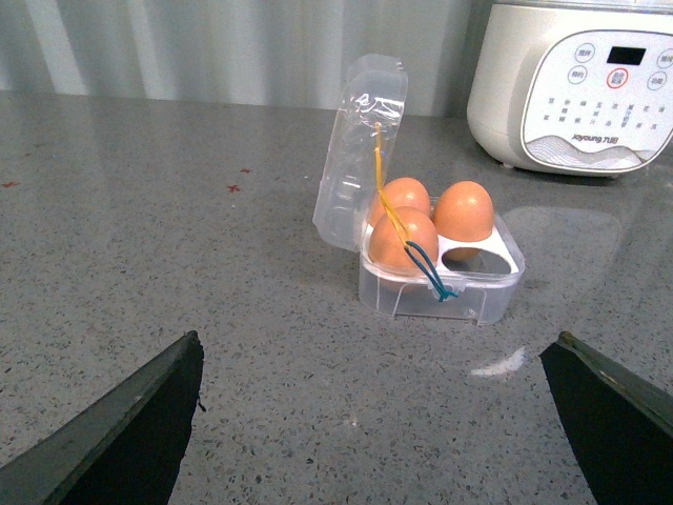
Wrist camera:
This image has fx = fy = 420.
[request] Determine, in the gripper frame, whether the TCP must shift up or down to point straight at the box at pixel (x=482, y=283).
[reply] Down.
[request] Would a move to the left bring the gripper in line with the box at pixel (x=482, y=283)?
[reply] No.
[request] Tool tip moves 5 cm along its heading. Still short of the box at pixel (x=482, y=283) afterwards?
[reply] Yes.
